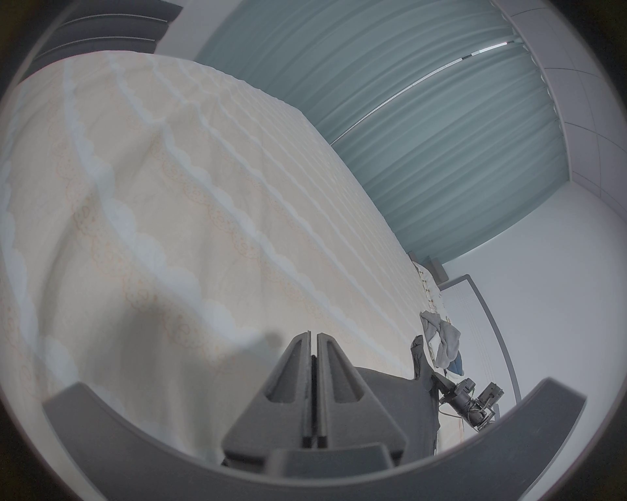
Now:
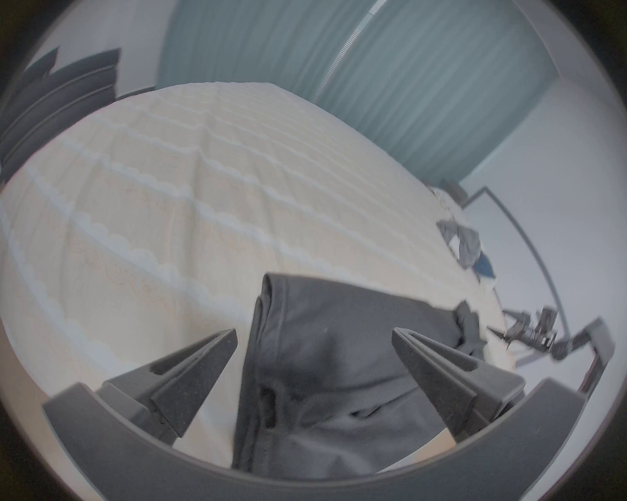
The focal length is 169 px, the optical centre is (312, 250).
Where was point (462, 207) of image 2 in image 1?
[440, 290]
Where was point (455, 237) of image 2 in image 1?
[436, 335]
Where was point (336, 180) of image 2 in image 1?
[339, 272]
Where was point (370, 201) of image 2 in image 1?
[371, 306]
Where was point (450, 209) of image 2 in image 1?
[429, 292]
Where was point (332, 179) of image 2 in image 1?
[335, 270]
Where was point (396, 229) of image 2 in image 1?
[391, 346]
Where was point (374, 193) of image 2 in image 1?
[375, 289]
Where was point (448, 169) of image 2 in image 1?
[436, 248]
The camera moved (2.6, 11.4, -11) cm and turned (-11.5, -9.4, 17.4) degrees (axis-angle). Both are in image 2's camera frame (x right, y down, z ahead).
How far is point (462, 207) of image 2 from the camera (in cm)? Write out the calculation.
Match in image 1: (440, 290)
Lens distortion: too large to triangulate
Estimated depth ~ 139.1 cm
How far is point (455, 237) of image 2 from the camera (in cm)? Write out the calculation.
Match in image 1: (436, 335)
Lens distortion: too large to triangulate
Estimated depth ~ 58.4 cm
